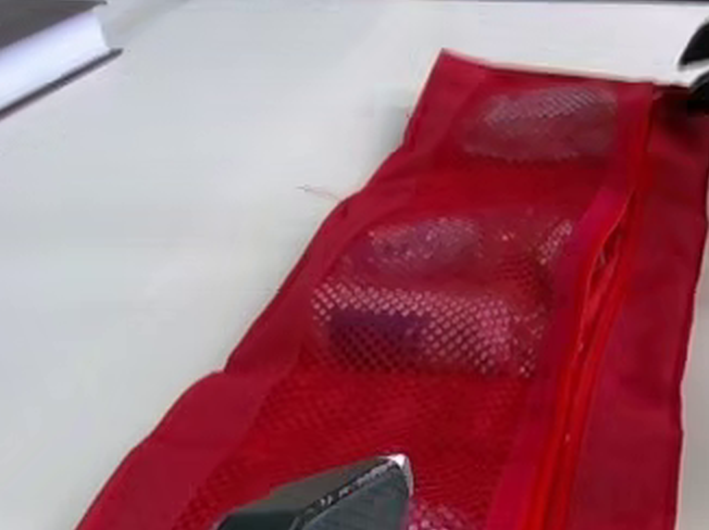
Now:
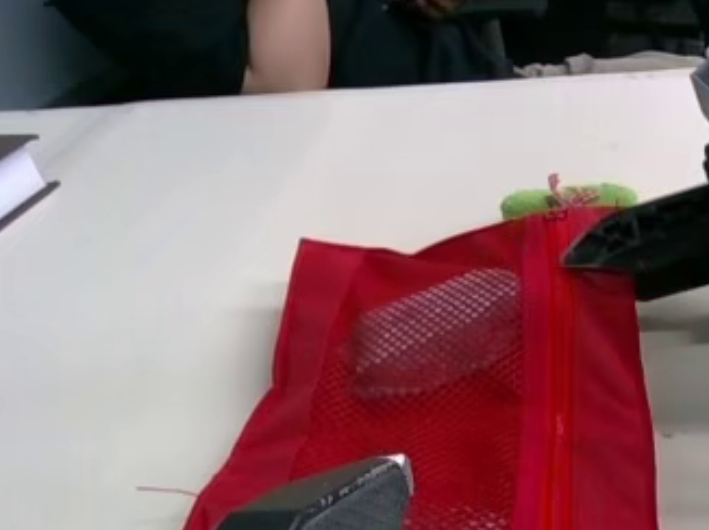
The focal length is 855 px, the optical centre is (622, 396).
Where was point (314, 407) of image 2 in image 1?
[346, 242]
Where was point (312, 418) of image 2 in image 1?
[343, 251]
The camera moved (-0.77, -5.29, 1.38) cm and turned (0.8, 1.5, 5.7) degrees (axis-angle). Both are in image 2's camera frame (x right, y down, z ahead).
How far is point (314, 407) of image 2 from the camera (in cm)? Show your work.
Match in image 1: (346, 242)
Lens distortion: small
Corrected for the turn = (346, 242) rotated by (-0.8, -1.5, -5.7) degrees = (308, 282)
Shift in y = 282 − 407 = -125 px
Pixels from centre = 282 − 396 = -114 px
Depth = (focal length × move down − pixels from centre × move ahead) / shift = (855 × (-5.29) − (-114) × 1.38) / (-125) = (-4522.95 − (-157.32)) / (-125) = -4365.63 / (-125) = 34.9 cm
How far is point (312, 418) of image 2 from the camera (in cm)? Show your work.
Match in image 1: (343, 251)
Lens distortion: small
Corrected for the turn = (343, 251) rotated by (-0.8, -1.5, -5.7) degrees = (306, 292)
Shift in y = 292 − 418 = -126 px
Pixels from centre = 292 − 396 = -104 px
Depth = (focal length × move down − pixels from centre × move ahead) / shift = (855 × (-5.29) − (-104) × 1.38) / (-126) = (-4522.95 − (-143.52)) / (-126) = -4379.43 / (-126) = 34.8 cm
